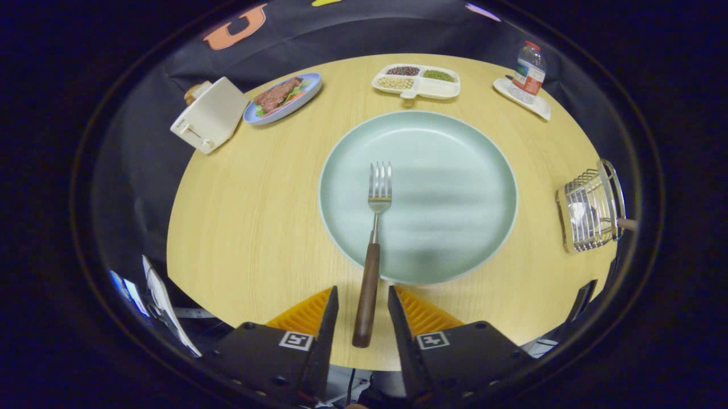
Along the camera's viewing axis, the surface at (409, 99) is 25.0 cm out.
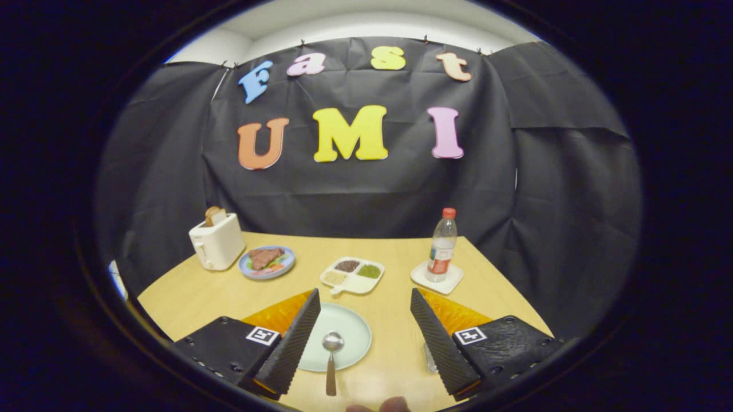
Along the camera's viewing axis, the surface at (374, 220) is 87.4 cm out.
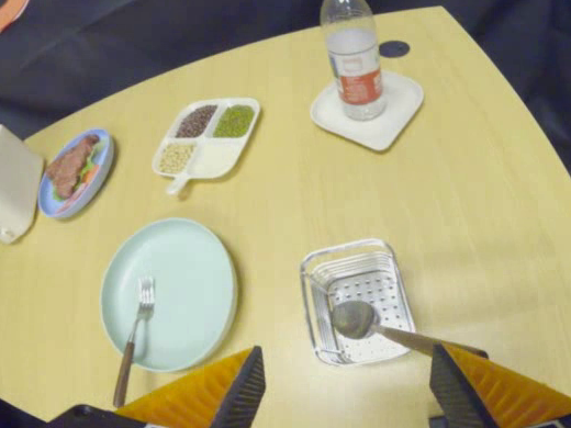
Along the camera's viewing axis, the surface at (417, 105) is 43.9 cm out.
